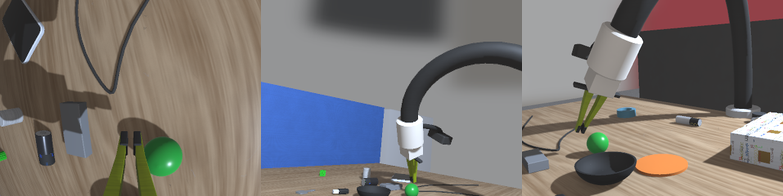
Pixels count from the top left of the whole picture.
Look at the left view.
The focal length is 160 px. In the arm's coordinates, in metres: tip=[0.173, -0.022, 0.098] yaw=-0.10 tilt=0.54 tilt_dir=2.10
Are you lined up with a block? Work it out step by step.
Block: pixel (75, 128)
Spot straight below the gripper: (143, 123)
Offset right in the picture ≈ -0.077 m
Offset up in the picture ≈ -0.012 m
Picture right, in the arm's axes = (cos(yaw), sin(yaw)) = (cos(-0.10), sin(-0.10)) = (0.995, -0.100)
Picture up, in the arm's axes = (-sin(yaw), cos(yaw)) = (0.100, 0.995)
Move = offset right × picture right + offset up × picture up = -0.077 × (0.995, -0.100) + (-0.012) × (0.100, 0.995) = (-0.078, -0.004) m
New position = tip + move = (0.173, -0.022) + (-0.078, -0.004) = (0.095, -0.026) m
Length of the move = √((-0.078)² + (-0.004)²) = 0.078 m
Lined up (within 0.02 m)? 0.078 ≥ 0.02, so no
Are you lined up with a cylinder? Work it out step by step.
Cylinder: pixel (10, 117)
Spot straight below the gripper: (143, 123)
Offset right in the picture ≈ -0.217 m
Offset up in the picture ≈ -0.019 m (measured parallel to the ground, though from here the point appears above the landing spot)
Picture right, in the arm's axes = (cos(yaw), sin(yaw)) = (cos(-0.10), sin(-0.10)) = (0.995, -0.100)
Picture up, in the arm's axes = (-sin(yaw), cos(yaw)) = (0.100, 0.995)
Move = offset right × picture right + offset up × picture up = -0.217 × (0.995, -0.100) + (-0.019) × (0.100, 0.995) = (-0.218, 0.003) m
New position = tip + move = (0.173, -0.022) + (-0.218, 0.003) = (-0.045, -0.019) m
Length of the move = √((-0.218)² + 0.003²) = 0.218 m
Lined up (within 0.02 m)? 0.218 ≥ 0.02, so no
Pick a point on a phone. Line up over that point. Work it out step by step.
Phone: pixel (22, 27)
Spot straight below the gripper: (143, 123)
Offset right in the picture ≈ -0.210 m
Offset up in the picture ≈ 0.134 m
Picture right, in the arm's axes = (cos(yaw), sin(yaw)) = (cos(-0.10), sin(-0.10)) = (0.995, -0.100)
Picture up, in the arm's axes = (-sin(yaw), cos(yaw)) = (0.100, 0.995)
Move = offset right × picture right + offset up × picture up = -0.210 × (0.995, -0.100) + 0.134 × (0.100, 0.995) = (-0.196, 0.154) m
New position = tip + move = (0.173, -0.022) + (-0.196, 0.154) = (-0.023, 0.132) m
Length of the move = √((-0.196)² + 0.154²) = 0.249 m
Lined up before moving (within 0.02 m)? 0.249 ≥ 0.02, so no
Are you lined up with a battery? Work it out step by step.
Battery: pixel (45, 147)
Spot straight below the gripper: (143, 123)
Offset right in the picture ≈ -0.136 m
Offset up in the picture ≈ -0.052 m
Picture right, in the arm's axes = (cos(yaw), sin(yaw)) = (cos(-0.10), sin(-0.10)) = (0.995, -0.100)
Picture up, in the arm's axes = (-sin(yaw), cos(yaw)) = (0.100, 0.995)
Move = offset right × picture right + offset up × picture up = -0.136 × (0.995, -0.100) + (-0.052) × (0.100, 0.995) = (-0.141, -0.038) m
New position = tip + move = (0.173, -0.022) + (-0.141, -0.038) = (0.032, -0.060) m
Length of the move = √((-0.141)² + (-0.038)²) = 0.146 m
Lined up (within 0.02 m)? 0.146 ≥ 0.02, so no
